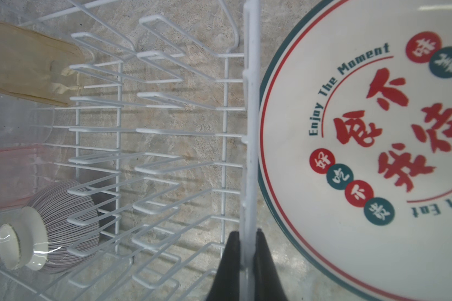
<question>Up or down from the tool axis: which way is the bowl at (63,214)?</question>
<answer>down</answer>
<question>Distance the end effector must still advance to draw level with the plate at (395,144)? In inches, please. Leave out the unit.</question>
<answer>2</answer>
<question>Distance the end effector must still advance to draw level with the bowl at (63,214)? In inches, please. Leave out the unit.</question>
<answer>3</answer>
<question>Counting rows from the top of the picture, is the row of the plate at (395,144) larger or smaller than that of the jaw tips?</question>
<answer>smaller</answer>
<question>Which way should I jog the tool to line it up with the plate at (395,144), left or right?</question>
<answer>right</answer>
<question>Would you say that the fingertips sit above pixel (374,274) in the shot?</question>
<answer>yes</answer>
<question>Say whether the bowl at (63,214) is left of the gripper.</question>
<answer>yes</answer>
